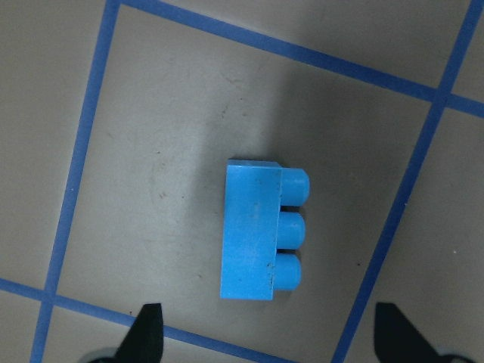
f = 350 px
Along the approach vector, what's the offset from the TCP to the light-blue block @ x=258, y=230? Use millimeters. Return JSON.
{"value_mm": 67}
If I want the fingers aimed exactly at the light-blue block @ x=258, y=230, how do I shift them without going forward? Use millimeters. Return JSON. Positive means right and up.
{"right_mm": -4, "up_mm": 20}
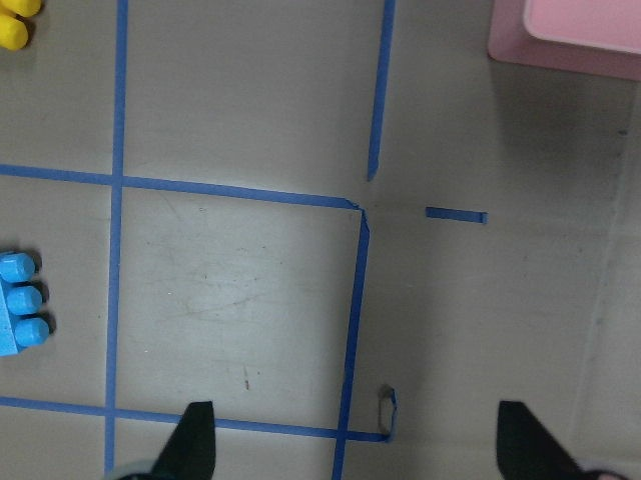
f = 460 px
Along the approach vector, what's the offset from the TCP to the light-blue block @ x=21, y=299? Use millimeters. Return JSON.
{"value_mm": 268}
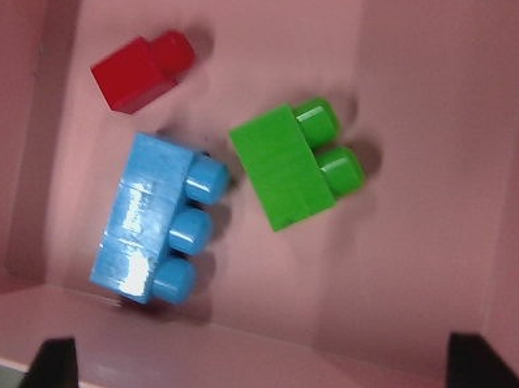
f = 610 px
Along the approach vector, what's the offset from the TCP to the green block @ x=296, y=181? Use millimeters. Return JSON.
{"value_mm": 176}
